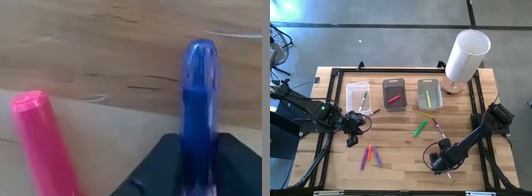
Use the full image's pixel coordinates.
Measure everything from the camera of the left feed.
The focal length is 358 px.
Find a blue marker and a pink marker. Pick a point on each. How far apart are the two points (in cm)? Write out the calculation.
Blue marker: at (198, 123), depth ≈ 9.7 cm
Pink marker: at (51, 159), depth ≈ 9.6 cm
Gap across the image ≈ 4.1 cm
Depth gap = 9.7 - 9.6 = 0.1 cm
Straight-line distance = √(gap across the image² + depth gap²) = √(4.1² + 0.1²) = 4.1 cm
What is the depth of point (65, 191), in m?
0.099
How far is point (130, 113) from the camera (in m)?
0.101
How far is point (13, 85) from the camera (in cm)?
9.3
